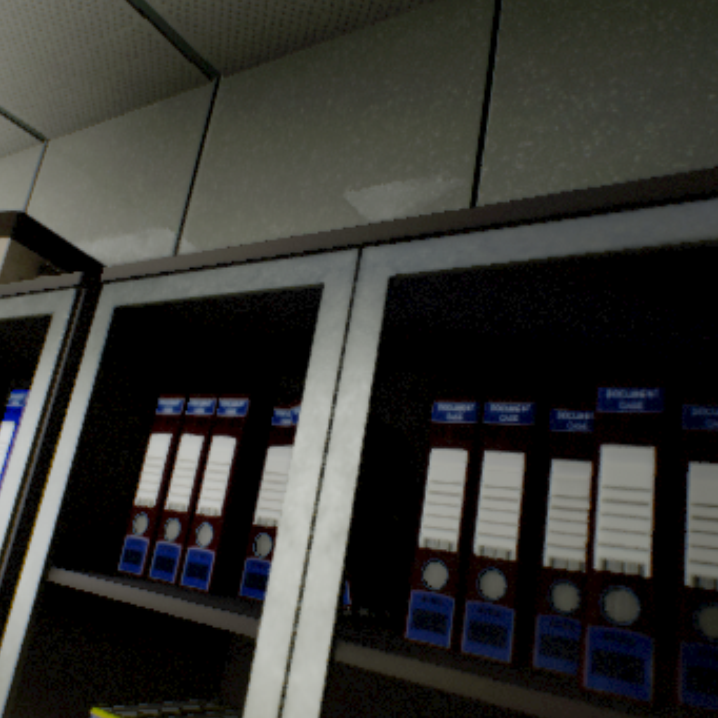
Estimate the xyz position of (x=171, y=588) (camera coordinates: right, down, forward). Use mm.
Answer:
(-293, 357, 1024)

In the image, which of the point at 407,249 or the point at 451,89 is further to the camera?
the point at 451,89

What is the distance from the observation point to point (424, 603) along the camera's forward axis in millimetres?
861

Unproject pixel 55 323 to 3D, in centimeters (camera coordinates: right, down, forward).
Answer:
(-56, -6, 122)

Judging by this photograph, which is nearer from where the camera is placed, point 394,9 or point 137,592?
point 137,592

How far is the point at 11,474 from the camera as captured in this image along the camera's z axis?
1.13m

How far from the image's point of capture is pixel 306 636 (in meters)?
0.74

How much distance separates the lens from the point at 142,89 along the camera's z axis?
7.91 feet

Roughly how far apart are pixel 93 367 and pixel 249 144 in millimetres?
1201

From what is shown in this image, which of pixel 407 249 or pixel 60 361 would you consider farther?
pixel 60 361

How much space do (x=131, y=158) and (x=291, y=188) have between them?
0.85 meters

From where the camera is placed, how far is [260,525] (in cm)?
111

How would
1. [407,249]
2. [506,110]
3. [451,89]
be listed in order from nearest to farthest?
[407,249] → [506,110] → [451,89]

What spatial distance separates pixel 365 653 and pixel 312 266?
1.63ft

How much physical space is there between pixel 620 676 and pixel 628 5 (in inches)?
57.0

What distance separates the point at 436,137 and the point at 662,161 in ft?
1.80

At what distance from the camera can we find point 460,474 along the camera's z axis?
89cm

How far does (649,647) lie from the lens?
663 mm

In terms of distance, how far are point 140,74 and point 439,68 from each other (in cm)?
114

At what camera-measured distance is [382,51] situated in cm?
192

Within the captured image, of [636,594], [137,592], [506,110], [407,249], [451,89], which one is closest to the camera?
[636,594]

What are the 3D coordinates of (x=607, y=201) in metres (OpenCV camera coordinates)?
(0.26, -0.17, 0.73)

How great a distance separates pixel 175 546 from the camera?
3.64ft
